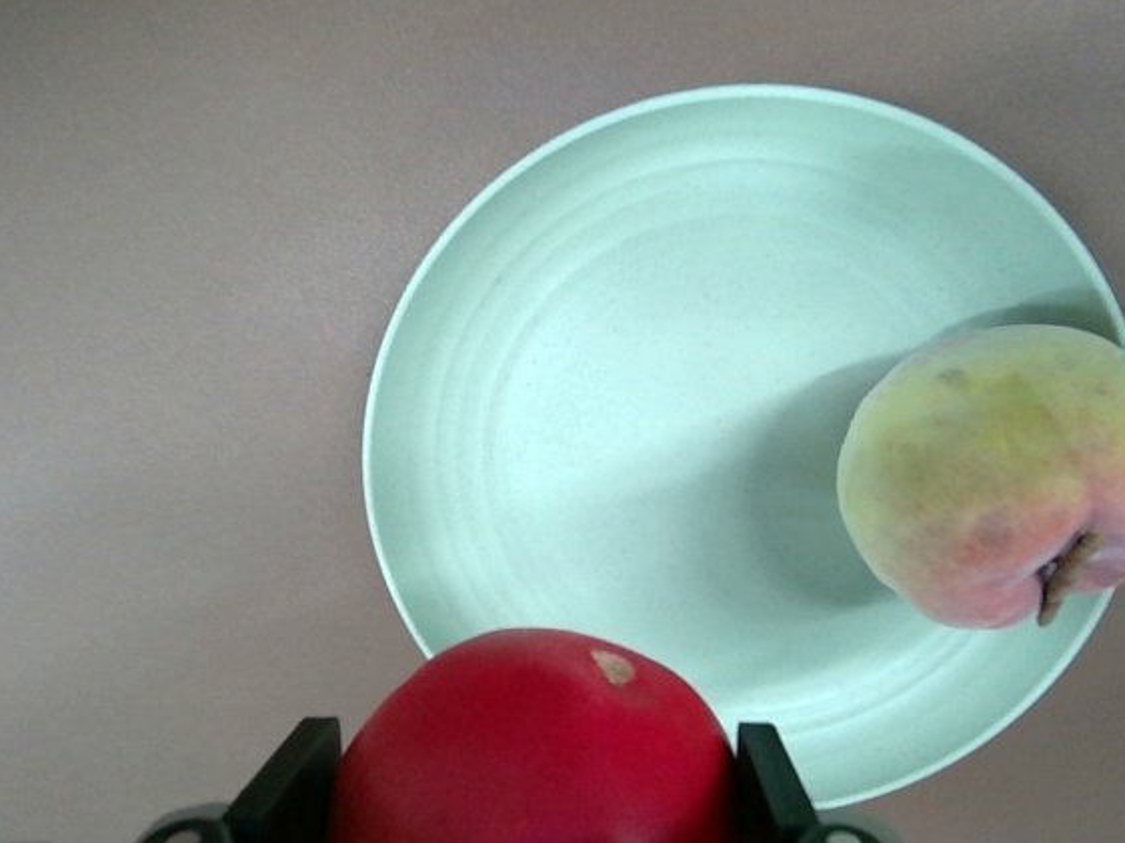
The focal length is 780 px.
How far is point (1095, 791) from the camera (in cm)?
27.5
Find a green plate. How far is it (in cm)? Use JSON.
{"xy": [611, 381], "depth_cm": 24.4}
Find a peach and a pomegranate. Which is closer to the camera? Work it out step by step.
Peach: at (1021, 471), depth ≈ 17.1 cm
Pomegranate: at (533, 801), depth ≈ 12.0 cm
Compare the depths: 12.0 < 17.1
Closer to the camera: pomegranate
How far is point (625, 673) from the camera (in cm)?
14.4
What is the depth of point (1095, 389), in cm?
17.3
